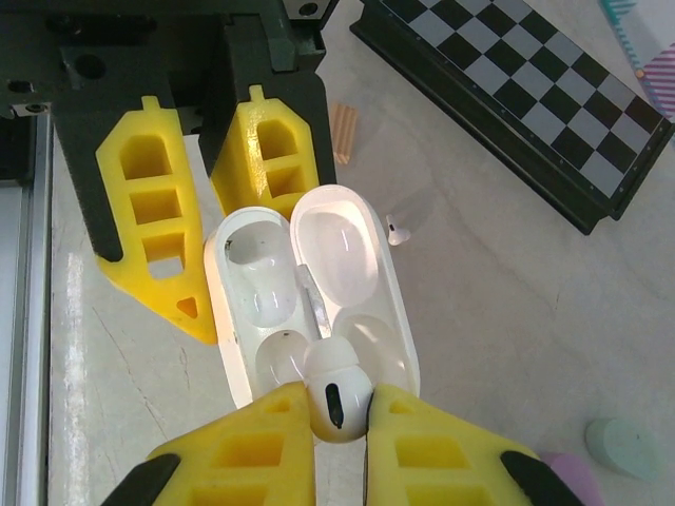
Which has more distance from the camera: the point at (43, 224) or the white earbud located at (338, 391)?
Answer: point at (43, 224)
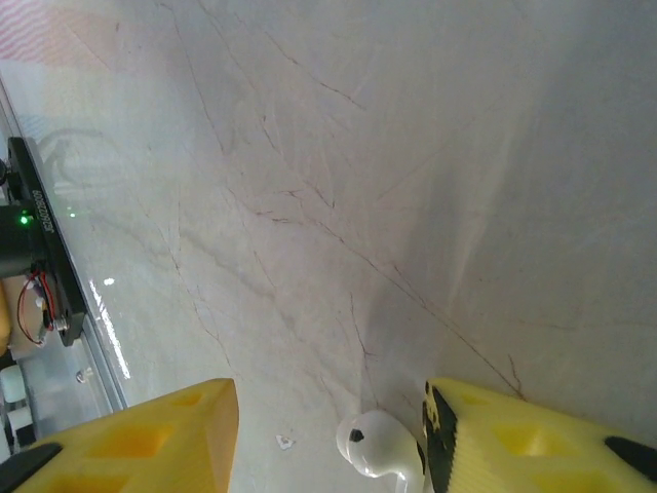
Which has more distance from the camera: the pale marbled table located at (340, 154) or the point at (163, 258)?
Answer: point at (163, 258)
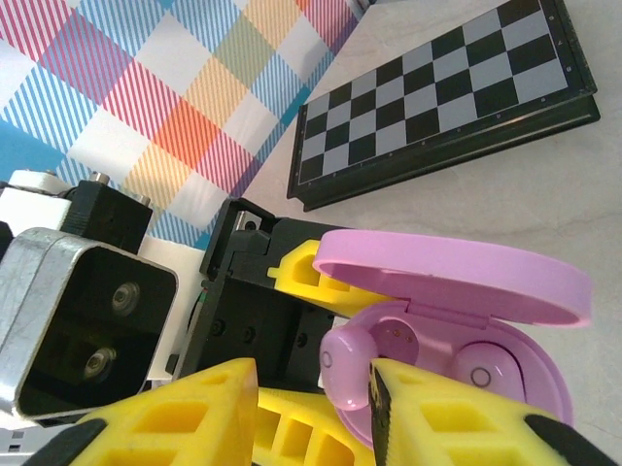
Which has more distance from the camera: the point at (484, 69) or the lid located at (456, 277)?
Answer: point at (484, 69)
